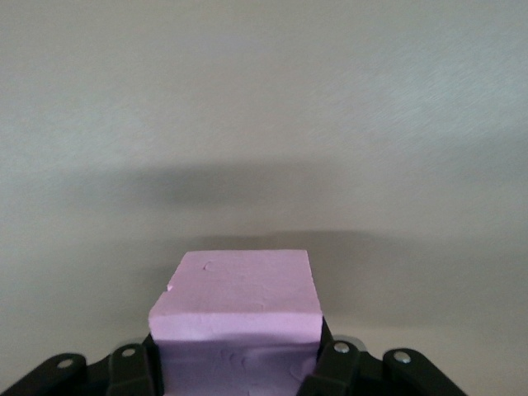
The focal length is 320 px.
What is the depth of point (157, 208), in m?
0.235
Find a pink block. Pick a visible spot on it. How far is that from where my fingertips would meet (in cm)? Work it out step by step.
Where the fingertips would meet: pixel (244, 315), depth ≈ 16.4 cm
Pink block: pixel (235, 322), depth ≈ 11.2 cm
Ahead = object depth - fingertip depth = 11.2 - 16.4 = -5.2 cm
Right of the fingertips ≈ 0.0 cm
Down from the fingertips ≈ -1.6 cm
Straight-line distance = √(ahead² + right² + down²) = √((-5.2)² + 0.0² + (-1.6)²) = 5.4 cm
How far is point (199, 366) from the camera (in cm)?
11.7
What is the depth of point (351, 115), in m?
0.204
